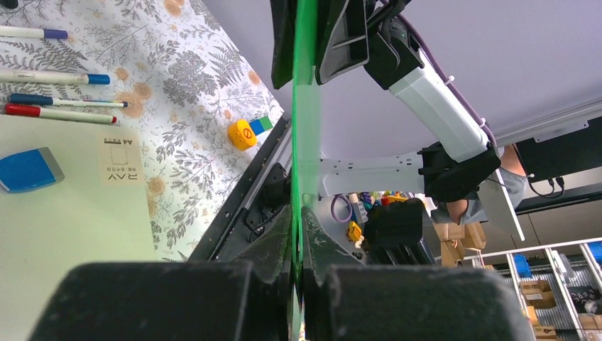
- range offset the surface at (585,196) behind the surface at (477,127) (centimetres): 351.6
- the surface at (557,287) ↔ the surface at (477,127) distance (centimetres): 452.9
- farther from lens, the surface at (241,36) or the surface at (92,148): surface at (241,36)
